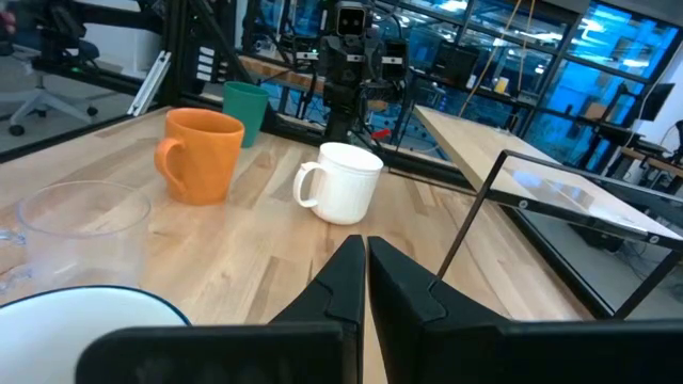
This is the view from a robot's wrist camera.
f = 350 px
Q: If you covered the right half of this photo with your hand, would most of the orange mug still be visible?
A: yes
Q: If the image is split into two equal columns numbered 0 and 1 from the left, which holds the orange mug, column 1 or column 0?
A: column 0
